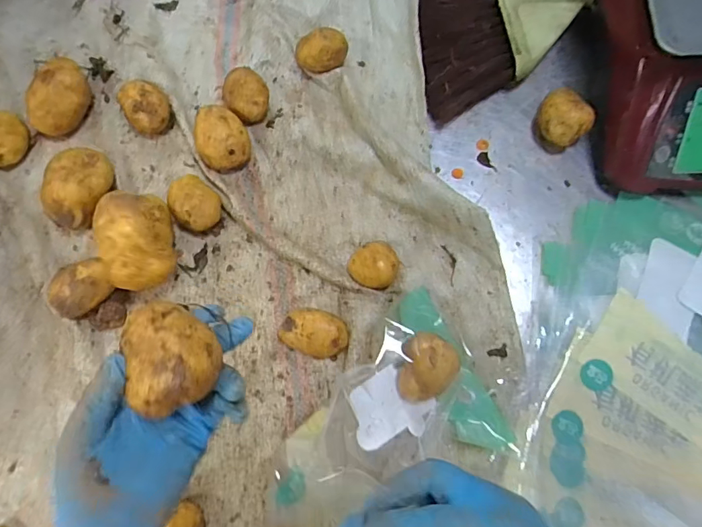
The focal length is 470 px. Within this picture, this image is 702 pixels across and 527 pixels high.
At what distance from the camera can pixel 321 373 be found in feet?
1.573

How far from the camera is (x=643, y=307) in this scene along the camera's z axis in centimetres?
47.8

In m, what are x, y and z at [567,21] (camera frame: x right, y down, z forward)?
(0.239, -0.267, 0.518)

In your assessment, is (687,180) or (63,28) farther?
(63,28)

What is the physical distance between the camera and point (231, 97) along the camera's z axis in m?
0.505

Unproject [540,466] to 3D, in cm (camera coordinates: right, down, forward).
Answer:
(18.3, 19.6, 45.3)

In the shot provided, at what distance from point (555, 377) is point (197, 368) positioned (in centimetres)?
35.8

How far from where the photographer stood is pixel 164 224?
473mm

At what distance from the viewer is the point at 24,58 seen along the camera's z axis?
1.770ft

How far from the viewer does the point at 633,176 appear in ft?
1.578

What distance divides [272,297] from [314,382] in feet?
0.323

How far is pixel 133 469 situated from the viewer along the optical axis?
0.925 ft

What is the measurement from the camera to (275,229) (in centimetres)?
50.4

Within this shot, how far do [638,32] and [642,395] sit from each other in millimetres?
353

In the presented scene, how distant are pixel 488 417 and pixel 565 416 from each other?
76 millimetres

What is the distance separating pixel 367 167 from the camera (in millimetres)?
512

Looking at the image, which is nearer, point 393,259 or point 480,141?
point 393,259

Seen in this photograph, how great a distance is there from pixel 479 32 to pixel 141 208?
15.90 inches

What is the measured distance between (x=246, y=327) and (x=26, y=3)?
0.541 meters

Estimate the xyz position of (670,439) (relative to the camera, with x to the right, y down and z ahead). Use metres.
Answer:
(0.312, 0.172, 0.458)
